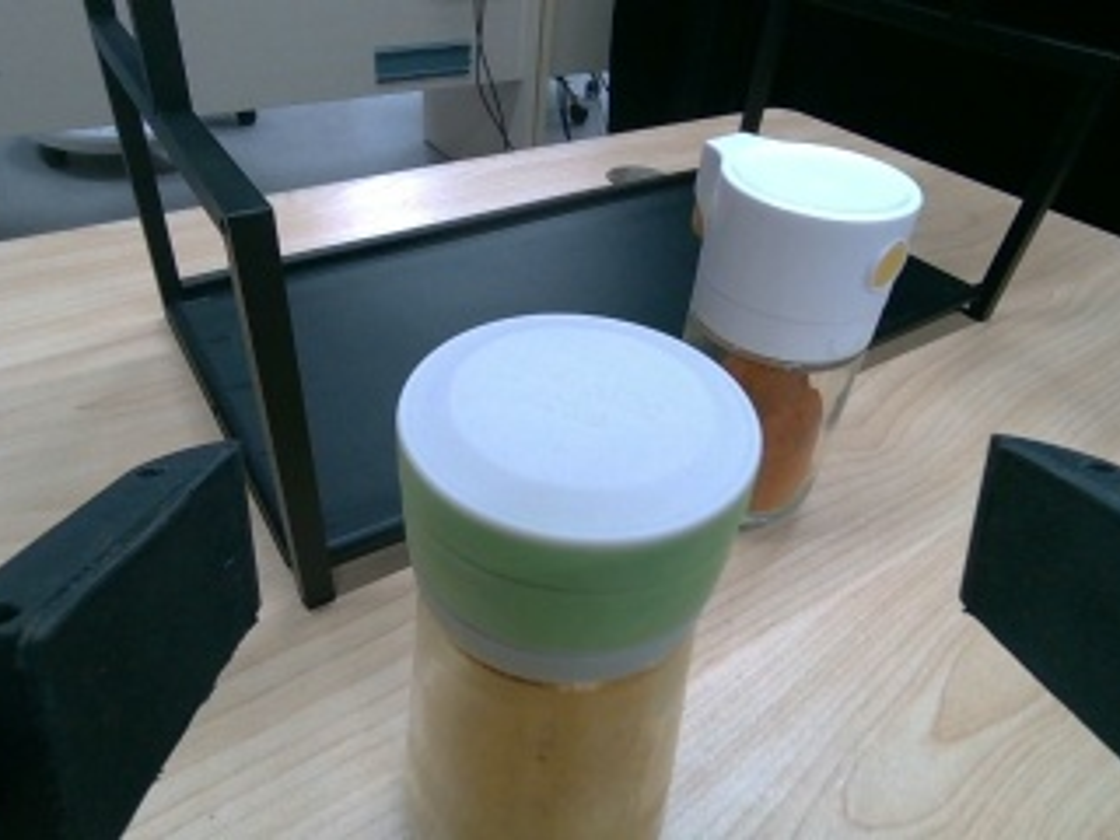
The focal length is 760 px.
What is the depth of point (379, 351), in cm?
36.1
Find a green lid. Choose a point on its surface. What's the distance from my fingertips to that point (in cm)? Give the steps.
Where the fingertips would meet: pixel (593, 472), depth ≈ 11.4 cm
Green lid: pixel (582, 428), depth ≈ 12.1 cm
Forward = object depth − fingertip depth = 12.1 − 11.4 = 0.7 cm
Right of the fingertips ≈ -0.1 cm
Down from the fingertips ≈ -0.6 cm
Distance = √(forward² + right² + down²) = √(0.7² + (-0.1)² + (-0.6)²) = 0.9 cm
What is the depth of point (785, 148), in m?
0.25
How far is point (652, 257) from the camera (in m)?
0.44
